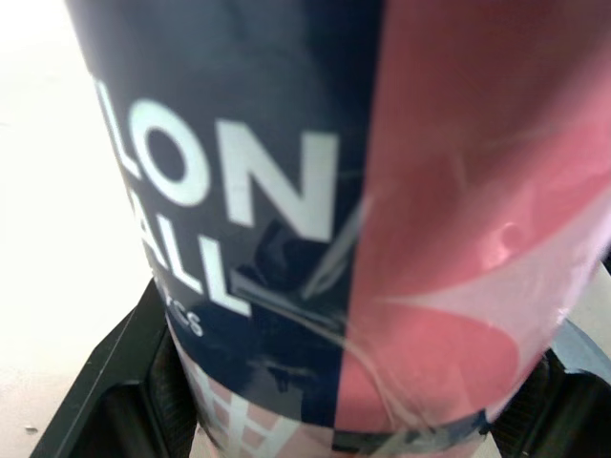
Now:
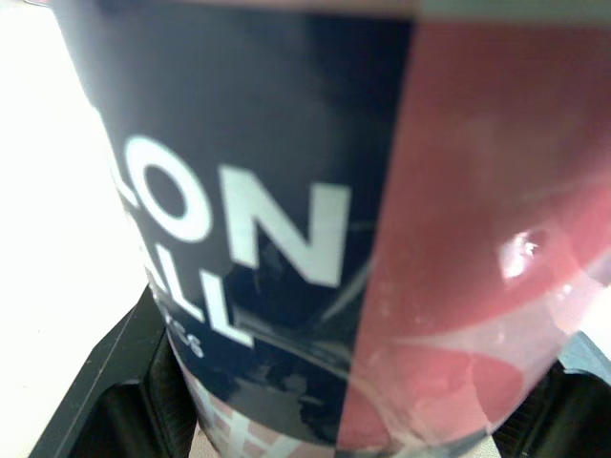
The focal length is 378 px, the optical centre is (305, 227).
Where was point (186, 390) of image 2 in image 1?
on the gripper
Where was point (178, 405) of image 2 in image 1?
on the gripper
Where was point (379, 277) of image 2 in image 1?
moved
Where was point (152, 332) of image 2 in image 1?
on the gripper
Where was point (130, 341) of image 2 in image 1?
on the gripper
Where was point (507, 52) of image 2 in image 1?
out of view
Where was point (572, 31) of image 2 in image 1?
out of view
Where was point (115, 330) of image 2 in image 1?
on the gripper
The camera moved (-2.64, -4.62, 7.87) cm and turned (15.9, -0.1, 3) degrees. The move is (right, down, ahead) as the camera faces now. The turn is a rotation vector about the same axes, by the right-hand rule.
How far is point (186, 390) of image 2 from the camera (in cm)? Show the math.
In image 1: it moves with the camera, so can't triangulate
Depth by eye ≈ 7.0 cm
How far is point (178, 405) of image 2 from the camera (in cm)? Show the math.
In image 1: it moves with the camera, so can't triangulate
Depth by eye ≈ 6.7 cm
